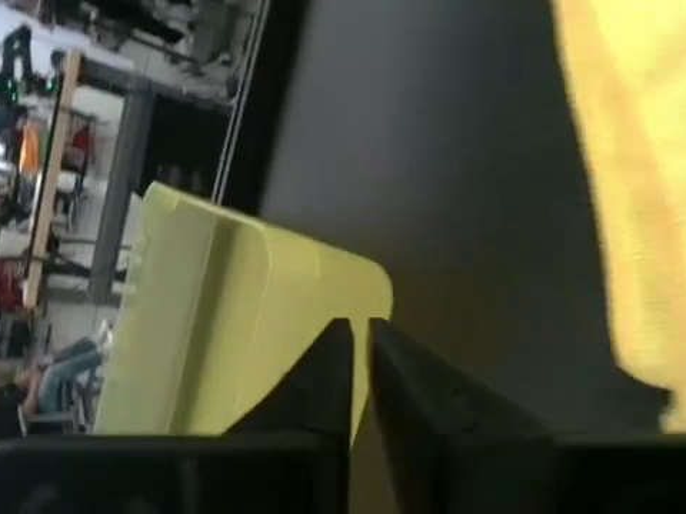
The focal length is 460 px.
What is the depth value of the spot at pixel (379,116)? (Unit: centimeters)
23.1 centimeters
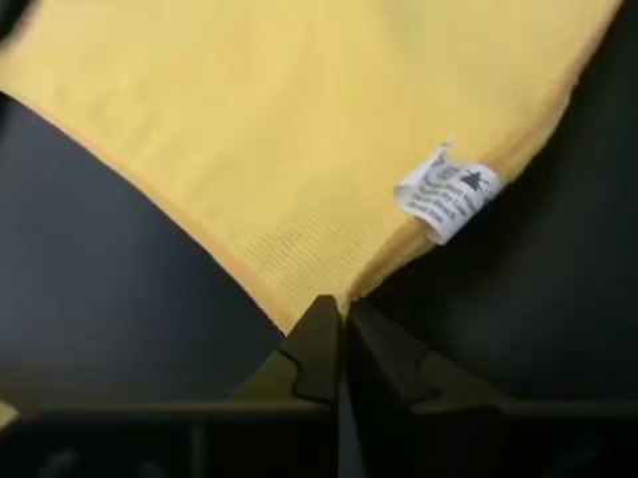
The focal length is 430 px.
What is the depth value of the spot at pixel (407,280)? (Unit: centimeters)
14.5 centimeters
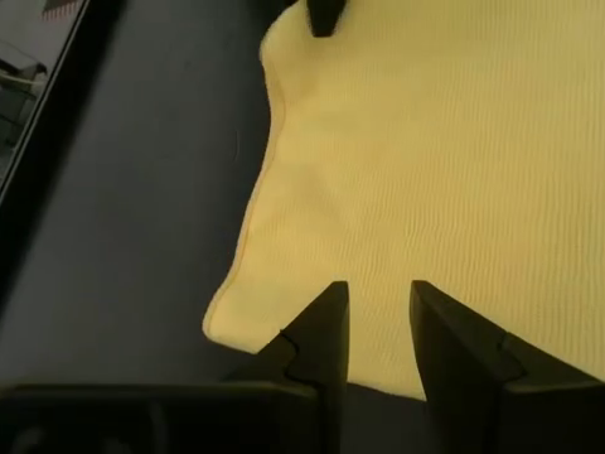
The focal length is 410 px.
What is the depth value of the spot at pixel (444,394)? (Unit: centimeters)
7.8 centimeters
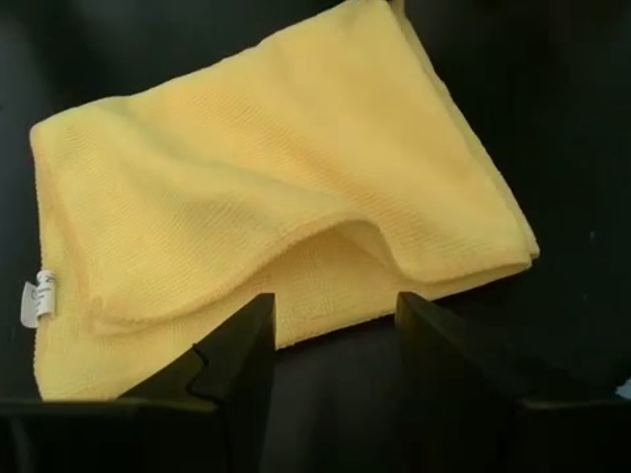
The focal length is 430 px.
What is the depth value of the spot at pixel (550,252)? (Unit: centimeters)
16.3 centimeters
